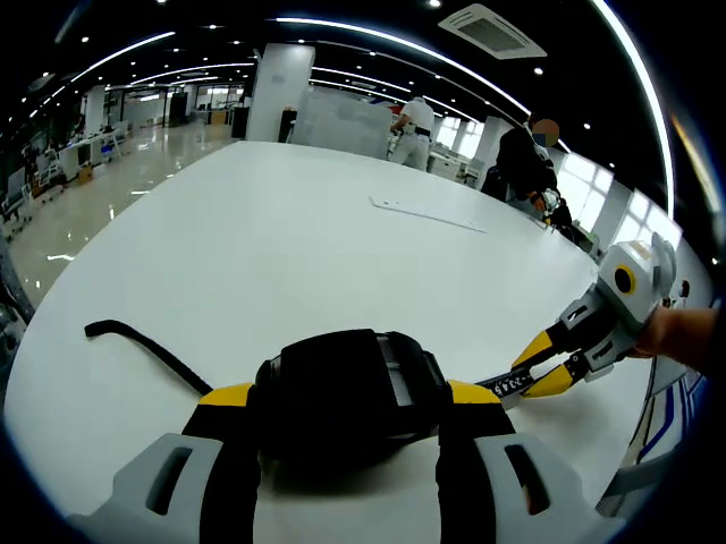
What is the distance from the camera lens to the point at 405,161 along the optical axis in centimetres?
227.5

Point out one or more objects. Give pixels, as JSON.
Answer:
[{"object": "black strap", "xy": [148, 345]}]

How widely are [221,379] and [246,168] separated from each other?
1.680 ft

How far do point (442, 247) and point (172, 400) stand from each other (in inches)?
15.75

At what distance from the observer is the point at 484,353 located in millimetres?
209

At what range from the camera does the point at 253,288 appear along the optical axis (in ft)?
0.675

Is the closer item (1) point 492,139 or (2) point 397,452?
(2) point 397,452

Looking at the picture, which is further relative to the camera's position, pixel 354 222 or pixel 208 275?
pixel 354 222

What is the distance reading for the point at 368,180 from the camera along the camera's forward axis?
0.601 meters

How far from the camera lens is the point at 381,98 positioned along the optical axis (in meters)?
4.967

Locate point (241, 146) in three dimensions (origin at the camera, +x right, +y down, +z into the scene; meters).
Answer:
(-0.419, -0.461, 0.697)

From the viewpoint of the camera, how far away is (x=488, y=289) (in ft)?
1.021

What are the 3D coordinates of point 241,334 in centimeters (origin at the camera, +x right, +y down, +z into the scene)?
(-8.9, 4.5, 16.4)

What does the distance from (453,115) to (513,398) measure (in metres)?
6.902

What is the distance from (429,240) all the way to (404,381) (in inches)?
13.24

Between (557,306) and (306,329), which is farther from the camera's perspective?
(557,306)

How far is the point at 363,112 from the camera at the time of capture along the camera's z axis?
0.896 metres

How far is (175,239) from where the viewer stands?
0.226m
